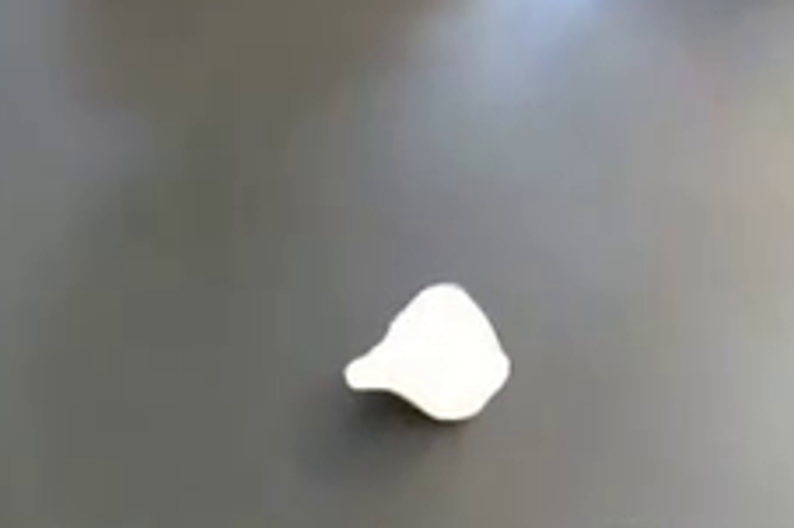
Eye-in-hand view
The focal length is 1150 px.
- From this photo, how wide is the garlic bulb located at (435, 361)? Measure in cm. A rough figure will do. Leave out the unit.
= 3
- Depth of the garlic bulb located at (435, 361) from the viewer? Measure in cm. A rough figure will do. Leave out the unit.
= 30
